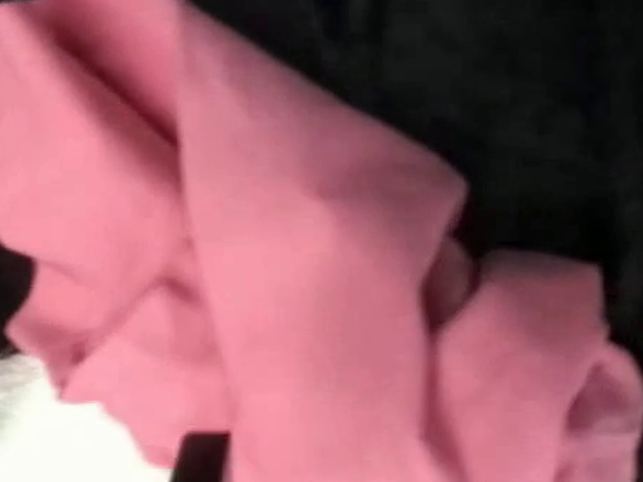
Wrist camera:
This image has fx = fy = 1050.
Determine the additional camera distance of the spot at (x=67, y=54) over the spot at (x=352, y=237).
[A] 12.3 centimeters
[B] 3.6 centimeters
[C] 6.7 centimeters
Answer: B
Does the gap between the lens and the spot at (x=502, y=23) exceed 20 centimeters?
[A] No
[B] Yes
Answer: B
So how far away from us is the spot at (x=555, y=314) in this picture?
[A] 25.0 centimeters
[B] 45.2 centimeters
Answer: A
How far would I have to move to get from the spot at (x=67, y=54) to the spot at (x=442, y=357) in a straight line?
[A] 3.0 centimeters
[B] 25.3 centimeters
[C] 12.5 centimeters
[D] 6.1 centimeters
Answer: C
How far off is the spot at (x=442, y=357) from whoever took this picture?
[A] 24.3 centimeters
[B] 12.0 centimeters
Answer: A
